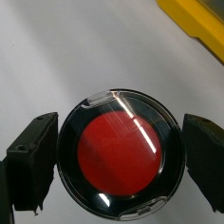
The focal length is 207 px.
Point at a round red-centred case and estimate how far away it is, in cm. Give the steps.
Location: (121, 154)
Opposite edges: (58, 150), (184, 158)
Size in the image = sqrt((184 - 58)^2 + (158 - 150)^2) = 126 px
True size: about 5.1 cm
Depth = focal length * true size / size in the image = 207 * 5.1 / 126 = 8.4 cm
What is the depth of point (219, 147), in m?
0.07
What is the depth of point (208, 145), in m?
0.08
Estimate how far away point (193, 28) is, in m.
0.19
